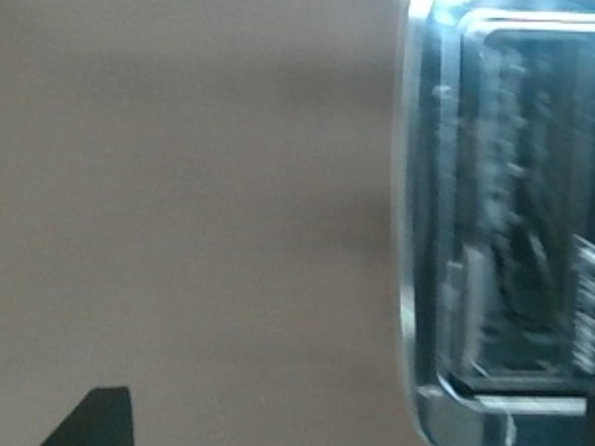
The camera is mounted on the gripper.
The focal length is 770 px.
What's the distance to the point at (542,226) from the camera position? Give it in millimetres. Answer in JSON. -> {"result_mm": 308}
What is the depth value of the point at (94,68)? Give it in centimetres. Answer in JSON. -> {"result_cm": 48.9}
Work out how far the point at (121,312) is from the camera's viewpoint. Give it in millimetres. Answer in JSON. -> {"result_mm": 538}
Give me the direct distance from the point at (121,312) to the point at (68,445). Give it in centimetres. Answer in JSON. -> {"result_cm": 40.7}
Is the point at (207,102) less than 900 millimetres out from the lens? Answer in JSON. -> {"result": true}
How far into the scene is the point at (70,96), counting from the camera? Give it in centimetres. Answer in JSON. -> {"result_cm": 49.7}
